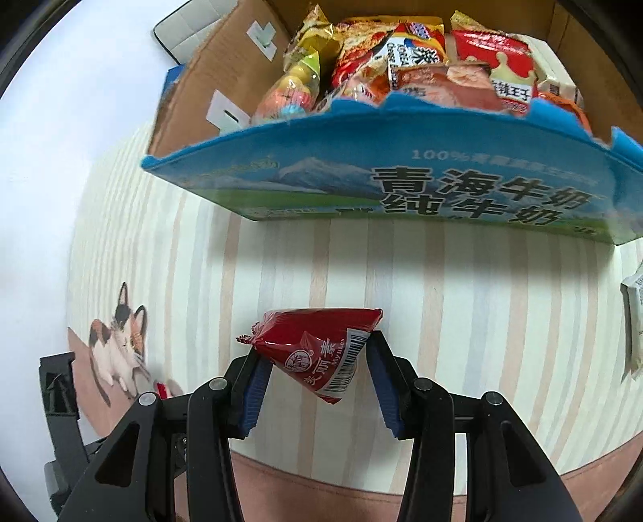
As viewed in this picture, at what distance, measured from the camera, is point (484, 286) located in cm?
13.7

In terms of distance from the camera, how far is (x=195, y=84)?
111 mm

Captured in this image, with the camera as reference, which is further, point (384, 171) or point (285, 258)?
point (285, 258)

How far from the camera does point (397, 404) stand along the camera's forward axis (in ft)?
0.22

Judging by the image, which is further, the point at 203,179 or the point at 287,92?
the point at 287,92

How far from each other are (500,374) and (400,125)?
0.16 metres

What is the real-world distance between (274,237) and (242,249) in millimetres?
32

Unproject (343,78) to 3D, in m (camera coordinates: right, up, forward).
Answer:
(0.017, 0.144, 0.143)

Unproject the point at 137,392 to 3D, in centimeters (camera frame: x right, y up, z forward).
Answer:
(-24.7, -16.4, 23.7)

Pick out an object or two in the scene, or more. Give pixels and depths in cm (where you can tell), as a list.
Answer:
- pale packet [635, 321]
- dark red triangular snack bag [318, 347]: 9.8 cm
- open milk carton box [402, 177]: 9.9 cm

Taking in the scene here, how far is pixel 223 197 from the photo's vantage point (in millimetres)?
144

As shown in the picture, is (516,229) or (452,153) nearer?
(452,153)

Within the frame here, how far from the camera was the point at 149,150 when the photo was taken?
0.10 meters

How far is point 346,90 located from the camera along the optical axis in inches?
4.47

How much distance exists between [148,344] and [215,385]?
0.24 metres

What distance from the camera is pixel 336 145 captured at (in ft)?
0.27

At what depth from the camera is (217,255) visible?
8.26 inches

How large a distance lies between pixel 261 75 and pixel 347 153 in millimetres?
166
